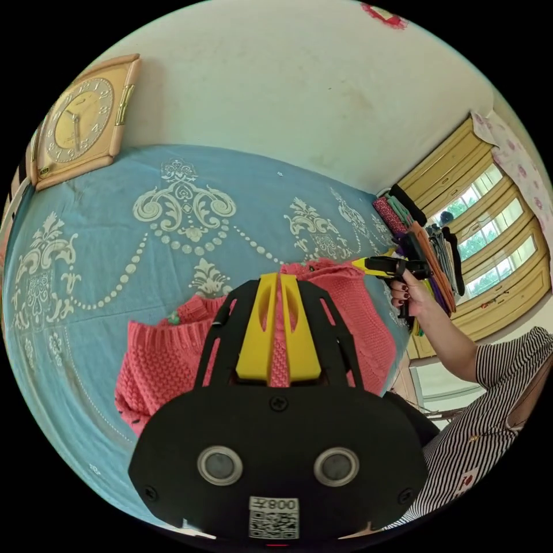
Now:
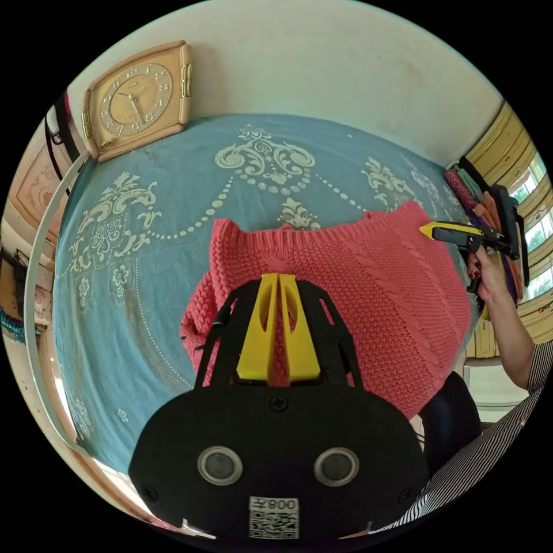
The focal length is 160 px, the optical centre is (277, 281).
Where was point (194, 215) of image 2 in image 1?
[109, 282]
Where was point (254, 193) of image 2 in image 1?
[167, 254]
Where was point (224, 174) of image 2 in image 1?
[139, 229]
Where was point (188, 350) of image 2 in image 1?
[127, 422]
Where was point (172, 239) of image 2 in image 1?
[92, 310]
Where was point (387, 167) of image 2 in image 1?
[313, 206]
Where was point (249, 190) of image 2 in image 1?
[162, 251]
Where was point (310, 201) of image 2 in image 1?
[224, 261]
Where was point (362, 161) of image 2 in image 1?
[286, 203]
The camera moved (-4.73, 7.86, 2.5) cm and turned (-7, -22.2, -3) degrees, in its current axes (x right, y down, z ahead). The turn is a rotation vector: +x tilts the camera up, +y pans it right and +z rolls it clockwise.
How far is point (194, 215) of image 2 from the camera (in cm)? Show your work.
Match in image 1: (109, 282)
Lens distortion: too large to triangulate
Depth by eye ≈ 25.2 cm
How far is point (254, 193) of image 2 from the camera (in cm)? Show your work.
Match in image 1: (167, 254)
Lens distortion: too large to triangulate
Depth by eye ≈ 28.6 cm
